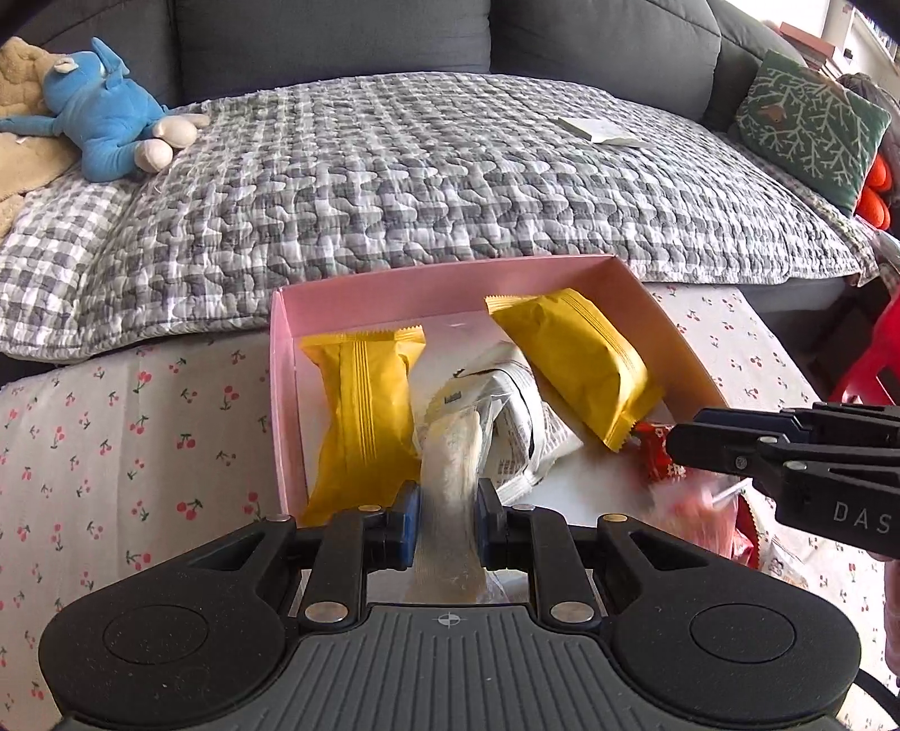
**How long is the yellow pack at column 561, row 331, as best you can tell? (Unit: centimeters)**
around 10.1 cm

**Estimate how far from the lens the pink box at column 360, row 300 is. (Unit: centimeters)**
26.8 cm.

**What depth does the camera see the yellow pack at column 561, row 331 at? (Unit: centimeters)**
Somewhere near 24.2 cm.

